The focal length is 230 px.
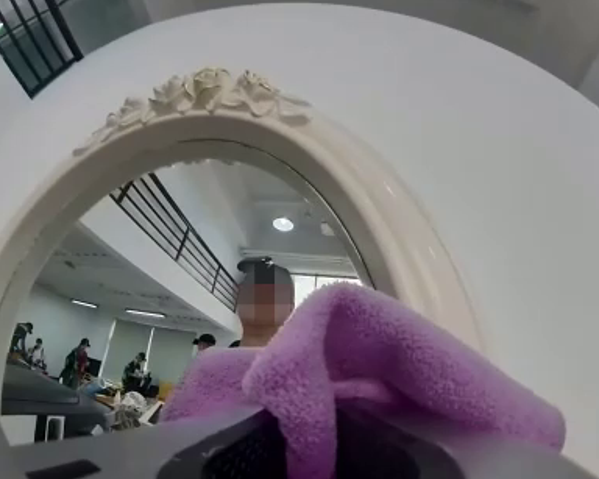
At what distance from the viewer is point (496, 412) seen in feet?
0.17

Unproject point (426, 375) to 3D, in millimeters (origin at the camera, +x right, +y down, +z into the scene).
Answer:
(47, 49, 70)

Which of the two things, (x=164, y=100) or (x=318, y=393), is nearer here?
(x=318, y=393)

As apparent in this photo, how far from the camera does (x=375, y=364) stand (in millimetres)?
85

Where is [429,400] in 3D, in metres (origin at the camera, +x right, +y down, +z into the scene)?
(0.048, 0.058, 0.067)

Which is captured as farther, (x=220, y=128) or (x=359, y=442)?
(x=220, y=128)

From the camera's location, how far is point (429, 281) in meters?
0.11

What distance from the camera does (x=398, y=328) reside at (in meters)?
0.08

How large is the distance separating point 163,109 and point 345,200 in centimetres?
24.7

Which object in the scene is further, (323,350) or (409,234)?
(409,234)

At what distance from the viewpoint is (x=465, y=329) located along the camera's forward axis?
95mm

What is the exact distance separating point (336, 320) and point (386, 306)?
0.068 feet

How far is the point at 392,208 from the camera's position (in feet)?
0.46

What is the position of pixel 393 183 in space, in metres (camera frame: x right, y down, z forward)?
(0.064, -0.040, 0.155)

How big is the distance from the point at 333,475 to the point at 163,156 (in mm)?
352

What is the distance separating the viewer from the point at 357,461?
0.06m

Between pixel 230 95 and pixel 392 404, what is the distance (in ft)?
0.95

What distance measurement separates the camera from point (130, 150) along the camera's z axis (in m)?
0.26

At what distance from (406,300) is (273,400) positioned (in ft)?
0.26

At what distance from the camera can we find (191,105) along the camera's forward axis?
9.62 inches

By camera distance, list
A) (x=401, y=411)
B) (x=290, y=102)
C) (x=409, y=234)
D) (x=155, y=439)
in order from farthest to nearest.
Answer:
(x=290, y=102) > (x=409, y=234) > (x=401, y=411) > (x=155, y=439)

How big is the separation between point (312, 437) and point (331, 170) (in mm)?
158

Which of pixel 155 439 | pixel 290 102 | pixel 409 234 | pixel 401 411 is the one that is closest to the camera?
pixel 155 439
